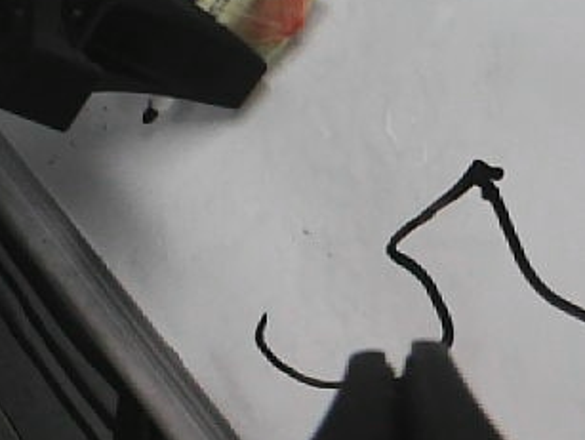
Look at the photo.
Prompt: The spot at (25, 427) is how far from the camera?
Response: 73.5 cm

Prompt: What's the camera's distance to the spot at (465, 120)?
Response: 29.9 cm

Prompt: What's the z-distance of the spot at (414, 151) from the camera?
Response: 30.7 cm

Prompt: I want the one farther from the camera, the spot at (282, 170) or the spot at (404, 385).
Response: the spot at (282, 170)

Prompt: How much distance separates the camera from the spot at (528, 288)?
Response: 28.0 cm

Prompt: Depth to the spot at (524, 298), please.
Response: 28.0 cm

